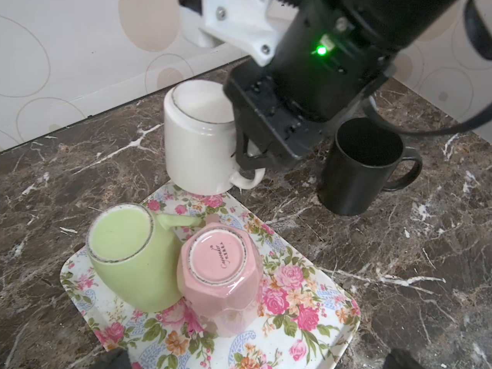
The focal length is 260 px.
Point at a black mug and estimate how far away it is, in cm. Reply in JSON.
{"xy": [368, 151], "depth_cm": 34.2}
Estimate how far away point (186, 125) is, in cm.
23.0
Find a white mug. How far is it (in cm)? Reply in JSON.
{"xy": [199, 111], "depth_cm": 24.1}
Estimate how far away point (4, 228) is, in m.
0.344
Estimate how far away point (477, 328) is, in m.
0.295
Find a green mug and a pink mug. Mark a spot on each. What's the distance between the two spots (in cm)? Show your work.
Green mug: at (134, 244), depth ≈ 22.0 cm
Pink mug: at (219, 265), depth ≈ 20.6 cm
Gap in the image plane ≈ 7.5 cm
Depth gap = 22.0 - 20.6 = 1.4 cm
Straight-line distance = sqrt(gap in the image plane^2 + depth gap^2) = sqrt(7.5^2 + 1.4^2) = 7.6 cm
